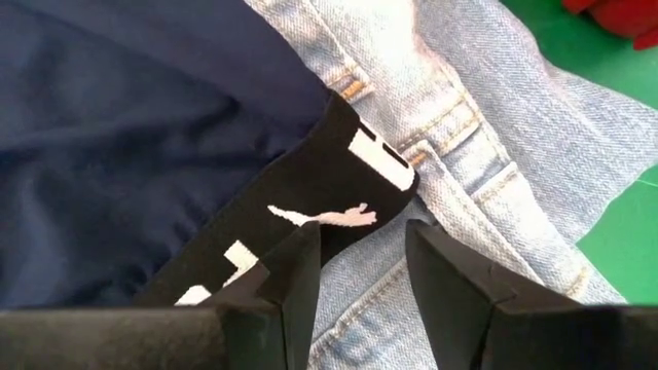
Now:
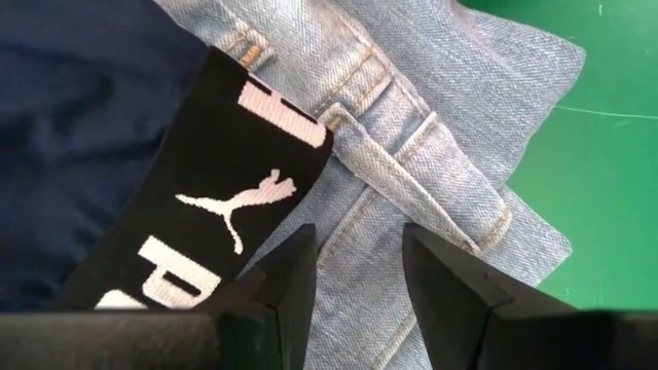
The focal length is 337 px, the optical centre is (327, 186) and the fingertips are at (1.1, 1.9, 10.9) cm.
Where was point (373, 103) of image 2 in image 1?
[458, 145]
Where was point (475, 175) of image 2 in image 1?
[550, 229]
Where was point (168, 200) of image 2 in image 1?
[260, 209]
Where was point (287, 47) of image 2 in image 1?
[385, 85]
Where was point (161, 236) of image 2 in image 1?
[247, 242]
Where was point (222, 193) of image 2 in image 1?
[309, 210]
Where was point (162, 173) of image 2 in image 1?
[260, 186]
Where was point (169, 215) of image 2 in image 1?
[258, 222]
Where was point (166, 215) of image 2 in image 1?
[255, 222]
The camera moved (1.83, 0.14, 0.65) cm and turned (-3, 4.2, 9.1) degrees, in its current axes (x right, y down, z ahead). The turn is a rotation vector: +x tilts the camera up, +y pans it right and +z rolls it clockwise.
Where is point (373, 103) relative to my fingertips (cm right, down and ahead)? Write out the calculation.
In image 1: (458, 145)
Lens distortion: small
With the camera's turn undone = (458, 145) rotated by (3, -4.2, -9.1) degrees = (422, 110)
Parallax in x = 422 − 373 = 49 px
Pixels from centre = 422 − 327 = 95 px
Depth = (focal length × move right − pixels from centre × move ahead) ÷ parallax = (337 × 1.83 − 95 × 0.65) ÷ 49 = (616.71 − 61.75) ÷ 49 = 554.96 ÷ 49 = 11.3 cm
Right of the camera = (x − centre x) × depth ÷ focal length = (373 − 327) × 11.3 ÷ 337 = 1.5 cm
Down from the camera = (y − centre y) × depth ÷ focal length = (103 − 186) × 11.3 ÷ 337 = -2.8 cm
Offset = (right, down, depth) − fingertips = (1.5, -2.8, 11.3) − (1.1, 1.9, 10.9) = (0.4, -4.7, 0.4) cm
Between the fingers? no
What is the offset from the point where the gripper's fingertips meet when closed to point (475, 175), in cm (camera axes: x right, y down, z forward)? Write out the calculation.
In image 1: (550, 229)
Lens distortion: small
With the camera's turn undone = (550, 229) rotated by (3, -4.2, -9.1) degrees = (518, 178)
Parallax in x = 518 − 475 = 43 px
Pixels from centre = 518 − 327 = 191 px
Depth = (focal length × move right − pixels from centre × move ahead) ÷ parallax = (337 × 1.83 − 191 × 0.65) ÷ 43 = (616.71 − 124.15) ÷ 43 = 492.56 ÷ 43 = 11.5 cm
Right of the camera = (x − centre x) × depth ÷ focal length = (475 − 327) × 11.5 ÷ 337 = 5.1 cm
Down from the camera = (y − centre y) × depth ÷ focal length = (175 − 186) × 11.5 ÷ 337 = -0.4 cm
Offset = (right, down, depth) − fingertips = (5.1, -0.4, 11.5) − (1.1, 1.9, 10.9) = (4.0, -2.3, 0.6) cm
Between the fingers? no
